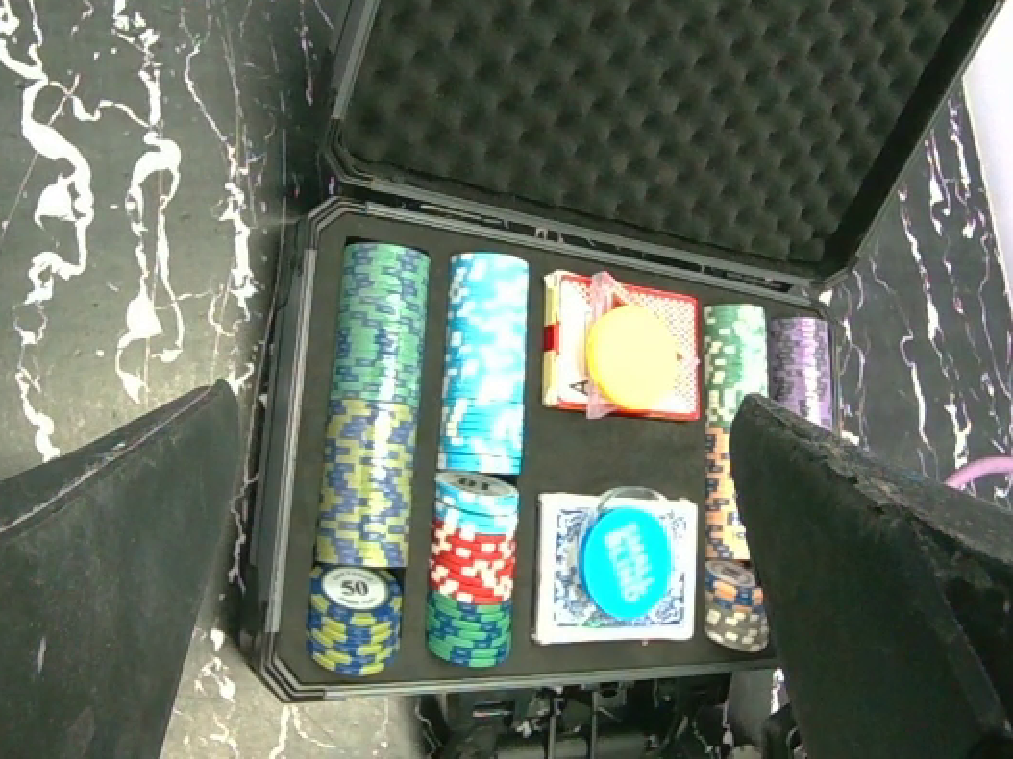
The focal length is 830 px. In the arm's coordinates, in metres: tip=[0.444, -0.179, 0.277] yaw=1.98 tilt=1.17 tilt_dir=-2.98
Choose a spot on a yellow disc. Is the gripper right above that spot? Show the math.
Yellow disc: pixel (633, 356)
Where the gripper would land: (197, 457)
Offset right in the picture ≈ 0.181 m
Offset up in the picture ≈ 0.049 m
Picture right, in the arm's axes = (cos(yaw), sin(yaw)) = (cos(1.98), sin(1.98)) = (-0.398, 0.917)
Picture up, in the arm's axes = (-sin(yaw), cos(yaw)) = (-0.917, -0.398)
Move = offset right × picture right + offset up × picture up = 0.181 × (-0.398, 0.917) + 0.049 × (-0.917, -0.398) = (-0.117, 0.146) m
Goal = tip + move = (0.444, -0.179) + (-0.117, 0.146) = (0.327, -0.033) m
Distance to move = √((-0.117)² + 0.146²) = 0.187 m
Lined up (within 0.02 m)? 0.187 ≥ 0.02, so no
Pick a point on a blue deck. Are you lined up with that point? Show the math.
Blue deck: pixel (562, 594)
Where the gripper would land: (197, 457)
Offset right in the picture ≈ 0.153 m
Offset up in the picture ≈ -0.061 m
Picture right, in the arm's axes = (cos(yaw), sin(yaw)) = (cos(1.98), sin(1.98)) = (-0.398, 0.917)
Picture up, in the arm's axes = (-sin(yaw), cos(yaw)) = (-0.917, -0.398)
Move = offset right × picture right + offset up × picture up = 0.153 × (-0.398, 0.917) + (-0.061) × (-0.917, -0.398) = (-0.005, 0.165) m
Goal = tip + move = (0.444, -0.179) + (-0.005, 0.165) = (0.439, -0.014) m
Distance to move = √((-0.005)² + 0.165²) = 0.165 m
Lined up (within 0.02 m)? 0.165 ≥ 0.02, so no
